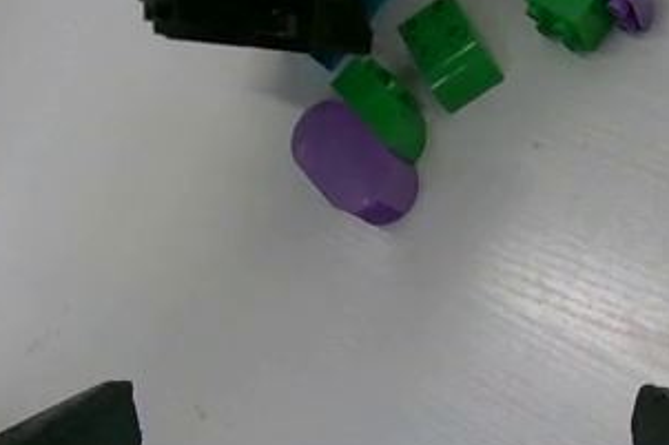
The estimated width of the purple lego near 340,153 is 4 cm.
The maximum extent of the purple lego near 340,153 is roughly 7 cm.
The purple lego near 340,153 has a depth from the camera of 41 cm.
